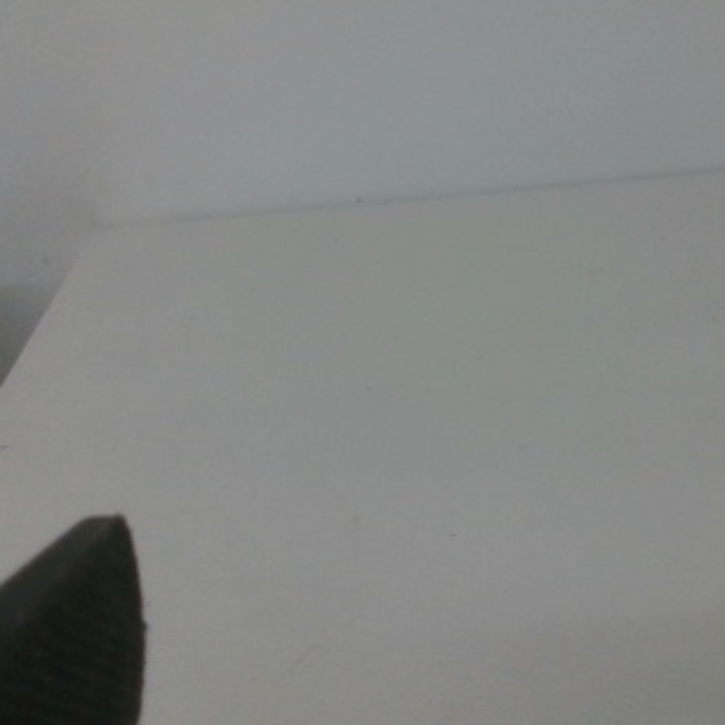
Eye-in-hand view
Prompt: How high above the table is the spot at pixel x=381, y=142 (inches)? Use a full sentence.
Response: Relative to the table, the height of the spot at pixel x=381, y=142 is 1.6 inches.

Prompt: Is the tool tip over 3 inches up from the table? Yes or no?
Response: yes

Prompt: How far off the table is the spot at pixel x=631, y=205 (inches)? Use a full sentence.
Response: Measured up from the table, the spot at pixel x=631, y=205 is at 0.0 inches.

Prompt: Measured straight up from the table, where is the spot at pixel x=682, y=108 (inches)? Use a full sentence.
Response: Measured up from the table, the spot at pixel x=682, y=108 is at 1.7 inches.

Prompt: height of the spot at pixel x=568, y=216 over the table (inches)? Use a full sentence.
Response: Relative to the table, the height of the spot at pixel x=568, y=216 is 0.0 inches.

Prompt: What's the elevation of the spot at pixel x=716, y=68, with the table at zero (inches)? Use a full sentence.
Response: The spot at pixel x=716, y=68 is 2.5 inches above the table.

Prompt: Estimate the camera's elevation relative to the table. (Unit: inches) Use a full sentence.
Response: The camera is 9.6 inches above the table.

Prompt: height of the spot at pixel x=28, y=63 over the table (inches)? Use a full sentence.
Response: The spot at pixel x=28, y=63 is 4.2 inches above the table.

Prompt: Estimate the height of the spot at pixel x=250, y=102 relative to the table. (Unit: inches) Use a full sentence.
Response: Relative to the table, the height of the spot at pixel x=250, y=102 is 2.8 inches.

